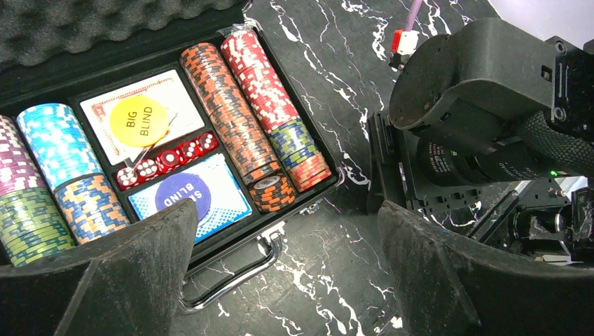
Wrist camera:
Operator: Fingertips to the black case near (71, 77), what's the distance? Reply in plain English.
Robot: The fingertips are 24.1 centimeters from the black case.
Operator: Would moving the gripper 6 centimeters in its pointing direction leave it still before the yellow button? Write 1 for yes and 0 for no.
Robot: 1
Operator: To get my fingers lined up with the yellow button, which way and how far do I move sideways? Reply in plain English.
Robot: Best guess: 13.5 centimeters left.
